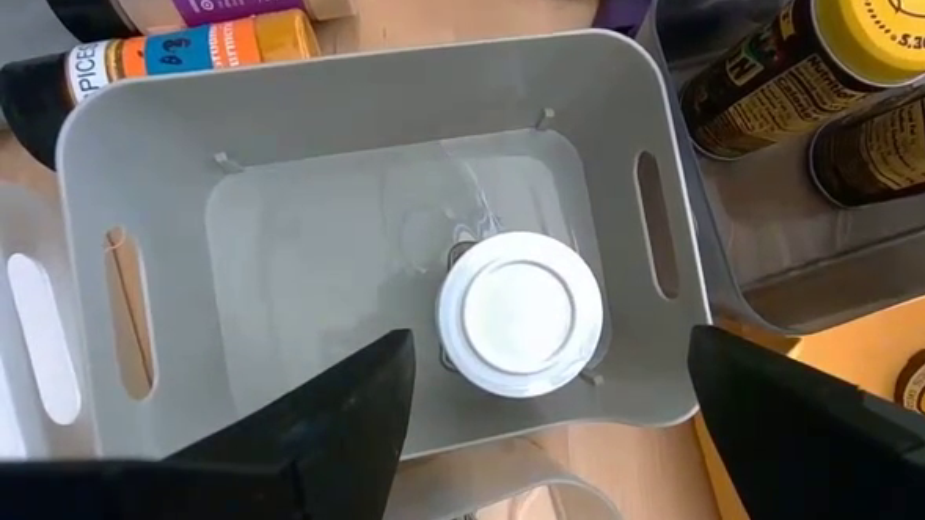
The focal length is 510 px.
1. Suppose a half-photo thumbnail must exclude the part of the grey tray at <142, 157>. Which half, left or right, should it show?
right
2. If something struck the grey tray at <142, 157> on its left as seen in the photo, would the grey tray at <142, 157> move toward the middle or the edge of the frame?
the middle
